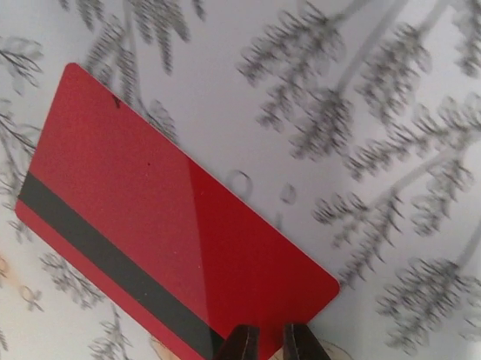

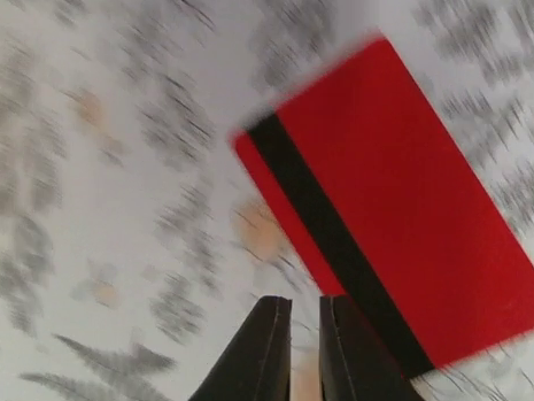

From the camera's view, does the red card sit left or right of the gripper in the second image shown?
right
